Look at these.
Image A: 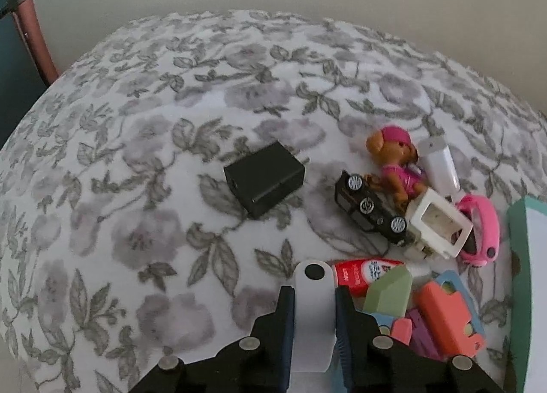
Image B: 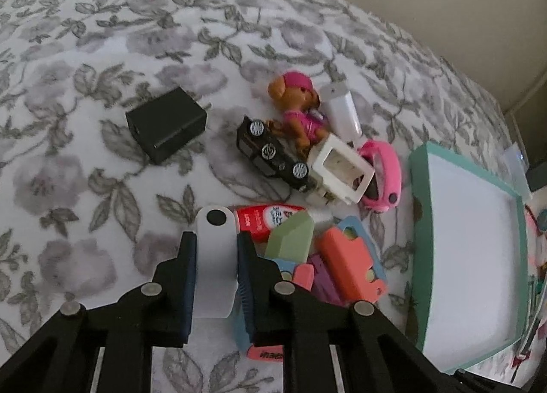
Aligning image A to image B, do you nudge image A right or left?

Left

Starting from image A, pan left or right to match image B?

Right

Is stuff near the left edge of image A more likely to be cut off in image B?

Yes

